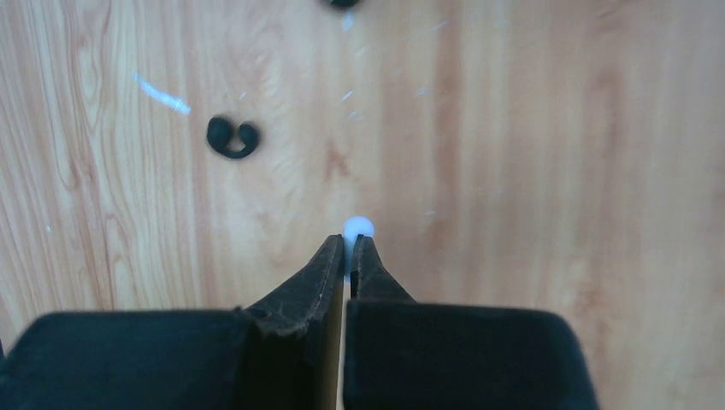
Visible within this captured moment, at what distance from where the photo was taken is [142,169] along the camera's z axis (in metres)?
0.202

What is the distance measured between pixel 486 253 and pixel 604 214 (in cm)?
7.8

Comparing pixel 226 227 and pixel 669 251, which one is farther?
pixel 669 251

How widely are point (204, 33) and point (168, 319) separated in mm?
196

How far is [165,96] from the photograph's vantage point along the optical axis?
196 mm

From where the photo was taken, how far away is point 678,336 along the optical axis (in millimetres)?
247

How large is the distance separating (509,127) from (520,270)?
89mm

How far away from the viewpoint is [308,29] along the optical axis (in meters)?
0.194

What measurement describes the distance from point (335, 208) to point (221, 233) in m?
0.068

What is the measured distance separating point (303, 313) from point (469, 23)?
187 mm

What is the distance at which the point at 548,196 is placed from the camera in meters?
0.221

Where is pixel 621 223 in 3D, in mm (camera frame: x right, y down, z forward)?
(164, 13, 228)

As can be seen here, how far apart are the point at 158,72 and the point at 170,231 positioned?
8.7 cm

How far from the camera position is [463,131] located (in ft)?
0.689

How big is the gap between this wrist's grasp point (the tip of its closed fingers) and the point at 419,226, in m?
0.082

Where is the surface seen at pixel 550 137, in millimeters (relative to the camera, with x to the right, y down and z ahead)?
(112, -39, 214)

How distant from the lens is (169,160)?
0.664 ft

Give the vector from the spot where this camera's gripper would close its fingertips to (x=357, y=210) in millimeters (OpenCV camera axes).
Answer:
(5, -13, 66)

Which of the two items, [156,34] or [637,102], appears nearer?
[156,34]

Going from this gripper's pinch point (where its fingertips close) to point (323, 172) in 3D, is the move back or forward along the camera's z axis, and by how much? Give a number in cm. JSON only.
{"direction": "forward", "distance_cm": 6.0}

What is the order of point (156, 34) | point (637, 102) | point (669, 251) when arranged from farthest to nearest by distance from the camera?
point (669, 251) → point (637, 102) → point (156, 34)

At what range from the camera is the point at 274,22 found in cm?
19.2

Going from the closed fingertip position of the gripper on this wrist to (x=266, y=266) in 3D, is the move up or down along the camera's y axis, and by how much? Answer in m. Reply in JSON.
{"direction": "down", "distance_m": 0.020}

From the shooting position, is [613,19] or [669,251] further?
[669,251]

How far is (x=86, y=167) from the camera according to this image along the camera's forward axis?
0.200 m

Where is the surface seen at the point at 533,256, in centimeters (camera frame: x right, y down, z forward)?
(10.9, 3.4, 22.8)

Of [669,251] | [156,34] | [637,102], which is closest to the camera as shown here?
[156,34]
